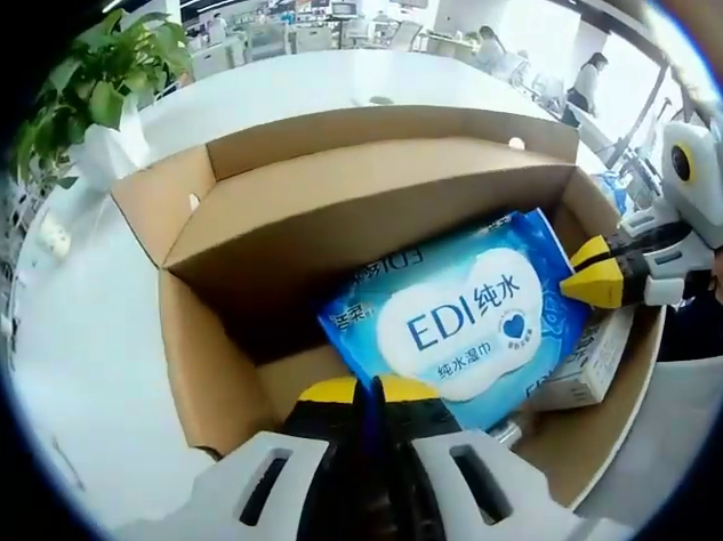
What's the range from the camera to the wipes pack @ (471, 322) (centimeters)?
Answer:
Close to 11.9 cm.
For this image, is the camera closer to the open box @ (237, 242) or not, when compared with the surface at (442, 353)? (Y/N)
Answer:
Y
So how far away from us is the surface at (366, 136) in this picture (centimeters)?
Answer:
It's 21.6 cm away.
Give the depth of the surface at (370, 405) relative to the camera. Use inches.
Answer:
About 3.9 in from the camera.
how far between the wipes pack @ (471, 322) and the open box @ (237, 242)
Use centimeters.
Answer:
Roughly 11.8 cm in a straight line.
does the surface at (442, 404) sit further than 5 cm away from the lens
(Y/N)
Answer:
Y
